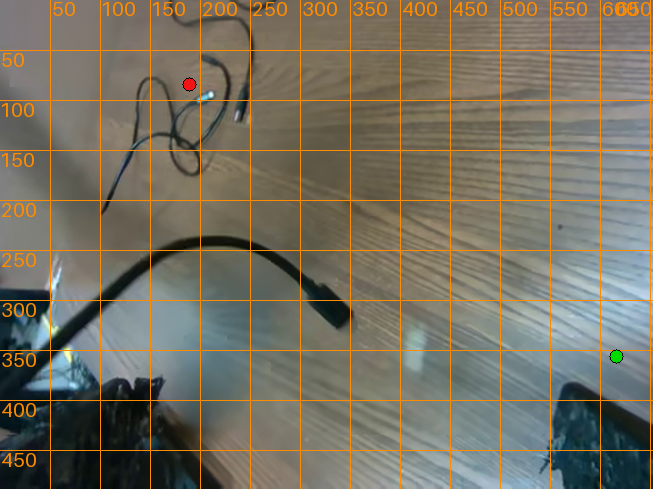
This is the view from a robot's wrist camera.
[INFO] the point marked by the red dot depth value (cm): 67
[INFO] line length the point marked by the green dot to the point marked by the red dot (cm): 64
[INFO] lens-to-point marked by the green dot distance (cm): 27
